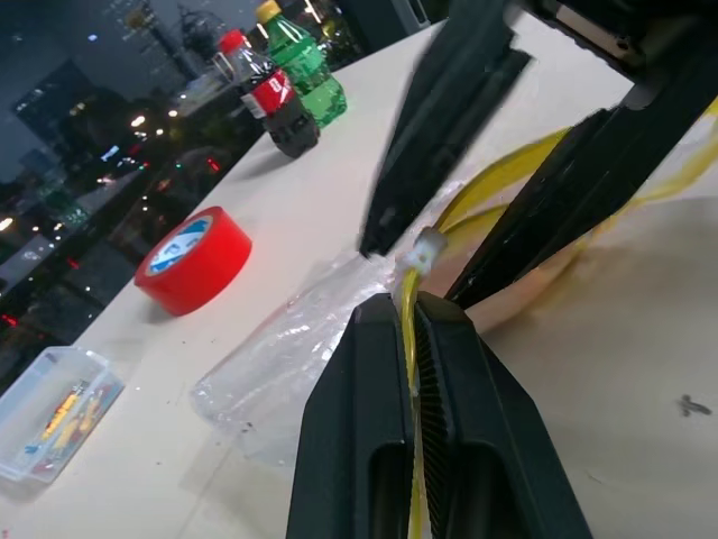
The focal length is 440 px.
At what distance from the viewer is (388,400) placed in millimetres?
63

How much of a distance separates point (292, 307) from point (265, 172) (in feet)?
1.147

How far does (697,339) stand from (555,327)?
4.7 cm

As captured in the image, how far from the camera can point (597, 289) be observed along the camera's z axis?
0.597 feet

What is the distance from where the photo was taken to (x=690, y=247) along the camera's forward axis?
171mm

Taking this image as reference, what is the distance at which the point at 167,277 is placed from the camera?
15.29 inches

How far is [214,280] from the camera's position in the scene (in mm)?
398

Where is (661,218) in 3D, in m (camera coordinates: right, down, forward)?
(0.128, -0.024, 0.188)

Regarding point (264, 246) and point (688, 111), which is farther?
point (264, 246)

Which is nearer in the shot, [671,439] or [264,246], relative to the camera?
[671,439]

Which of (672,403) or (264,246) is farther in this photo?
(264,246)

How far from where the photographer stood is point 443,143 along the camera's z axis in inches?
3.38

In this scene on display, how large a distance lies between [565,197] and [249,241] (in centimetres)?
37.0

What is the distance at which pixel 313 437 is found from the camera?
62mm

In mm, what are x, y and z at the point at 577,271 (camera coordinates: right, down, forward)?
(95, -1, 194)

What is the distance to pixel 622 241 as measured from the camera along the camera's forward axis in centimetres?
19.1

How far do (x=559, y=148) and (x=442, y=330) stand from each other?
2.38 inches

